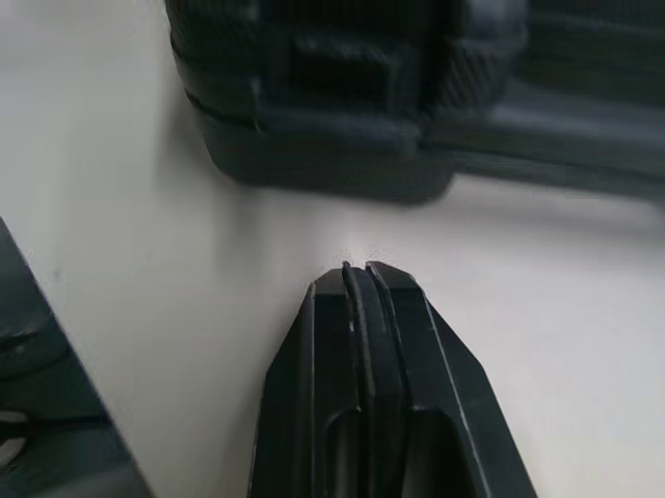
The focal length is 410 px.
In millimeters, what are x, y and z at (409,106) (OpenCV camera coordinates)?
(14, -26, 73)

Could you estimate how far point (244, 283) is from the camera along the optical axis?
97 mm

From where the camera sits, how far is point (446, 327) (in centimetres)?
6.7

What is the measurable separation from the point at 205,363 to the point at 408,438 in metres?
0.050

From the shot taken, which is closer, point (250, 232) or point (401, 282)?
point (401, 282)

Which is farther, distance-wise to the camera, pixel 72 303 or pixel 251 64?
pixel 72 303

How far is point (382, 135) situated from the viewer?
0.076 metres

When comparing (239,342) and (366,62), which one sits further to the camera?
(239,342)

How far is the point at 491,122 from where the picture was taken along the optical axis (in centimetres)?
7.2

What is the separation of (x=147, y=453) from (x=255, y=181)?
0.211 feet

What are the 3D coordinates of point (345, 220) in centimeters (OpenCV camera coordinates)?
(0.3, -0.8, 10.8)

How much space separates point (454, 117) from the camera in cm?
7.2

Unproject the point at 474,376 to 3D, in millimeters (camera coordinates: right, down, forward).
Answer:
(21, 19, 61)

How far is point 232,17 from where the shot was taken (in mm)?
65

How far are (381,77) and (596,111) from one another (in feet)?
0.134

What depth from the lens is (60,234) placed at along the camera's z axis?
0.102m

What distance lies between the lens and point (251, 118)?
7.8cm

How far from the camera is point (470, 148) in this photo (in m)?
0.078

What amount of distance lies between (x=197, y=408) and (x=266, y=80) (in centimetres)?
6.7

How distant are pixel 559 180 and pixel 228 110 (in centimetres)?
7.0

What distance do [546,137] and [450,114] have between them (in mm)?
19
